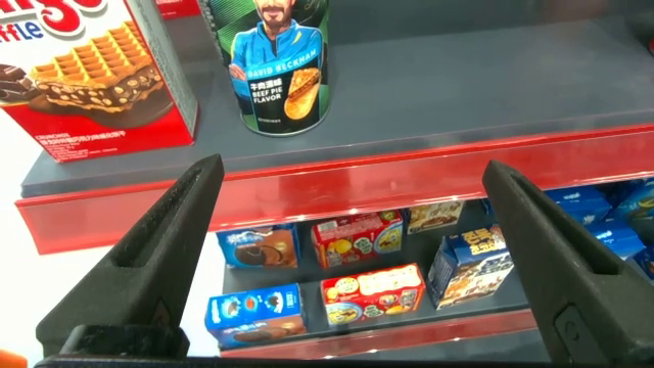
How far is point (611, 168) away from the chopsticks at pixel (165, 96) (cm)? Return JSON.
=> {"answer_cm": null}
Based on this photo, what's the distance between point (604, 287) and point (99, 62) (cm)? Return JSON.
=> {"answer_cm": 23.8}
Tell me the distance between the camera and point (43, 233). (in cm) Return JSON.
=> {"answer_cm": 22.1}
Give the pixel coordinates of the green can. Return JSON.
=> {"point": [276, 61]}
